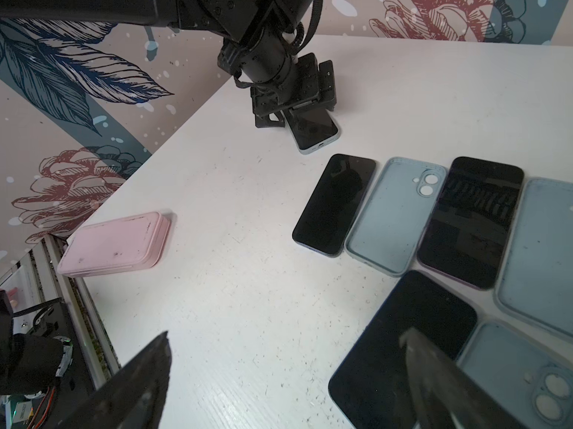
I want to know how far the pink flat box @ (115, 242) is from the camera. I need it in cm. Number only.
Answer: 42.1
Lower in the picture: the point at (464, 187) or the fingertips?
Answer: the fingertips
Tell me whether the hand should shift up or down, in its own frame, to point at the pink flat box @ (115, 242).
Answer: down
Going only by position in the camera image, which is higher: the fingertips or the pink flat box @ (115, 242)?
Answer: the pink flat box @ (115, 242)
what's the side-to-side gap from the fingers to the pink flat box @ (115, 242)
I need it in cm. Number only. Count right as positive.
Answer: -29.4
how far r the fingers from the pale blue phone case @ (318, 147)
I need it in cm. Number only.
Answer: 35.5
